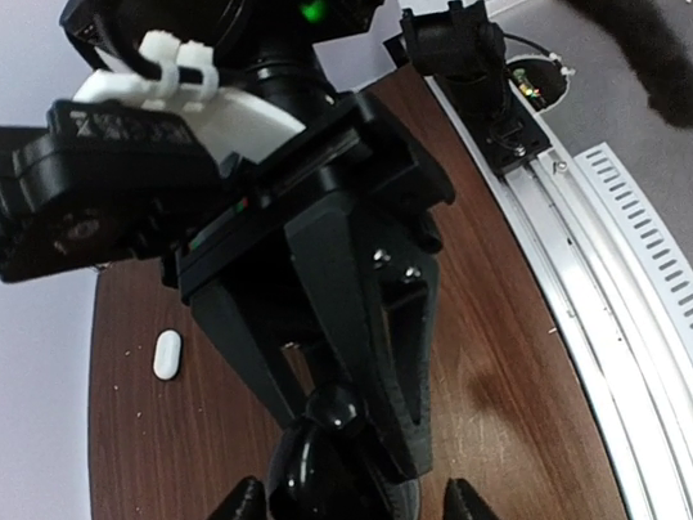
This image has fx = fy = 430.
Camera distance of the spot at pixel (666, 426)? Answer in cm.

24.9cm.

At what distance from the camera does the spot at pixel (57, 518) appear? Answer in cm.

48.8cm.

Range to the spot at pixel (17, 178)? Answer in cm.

5.6cm.

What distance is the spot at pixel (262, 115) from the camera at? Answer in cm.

11.7cm.

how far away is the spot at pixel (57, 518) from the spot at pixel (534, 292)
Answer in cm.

73.4cm.

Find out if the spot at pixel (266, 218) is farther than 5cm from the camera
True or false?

True.

